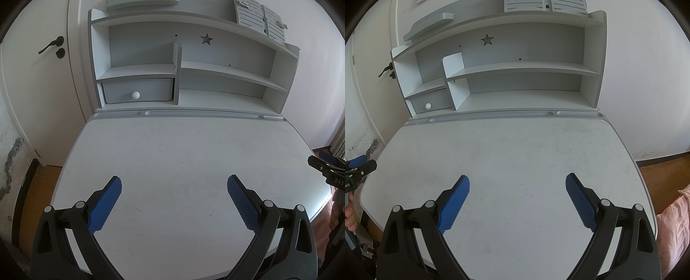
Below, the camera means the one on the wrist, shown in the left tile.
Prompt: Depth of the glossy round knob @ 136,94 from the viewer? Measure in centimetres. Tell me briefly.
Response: The depth of the glossy round knob @ 136,94 is 38 cm.

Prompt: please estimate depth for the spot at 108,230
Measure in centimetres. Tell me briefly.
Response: The distance from the camera to the spot at 108,230 is 15 cm.

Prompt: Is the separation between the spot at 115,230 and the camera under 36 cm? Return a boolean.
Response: true

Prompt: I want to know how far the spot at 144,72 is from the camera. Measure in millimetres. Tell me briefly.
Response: Measured from the camera, the spot at 144,72 is 353 mm away.

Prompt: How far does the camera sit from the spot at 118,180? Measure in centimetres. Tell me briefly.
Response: The spot at 118,180 appears at a camera distance of 10 cm.

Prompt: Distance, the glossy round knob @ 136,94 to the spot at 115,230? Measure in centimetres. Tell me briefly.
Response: The glossy round knob @ 136,94 and the spot at 115,230 sit about 36 cm from each other.

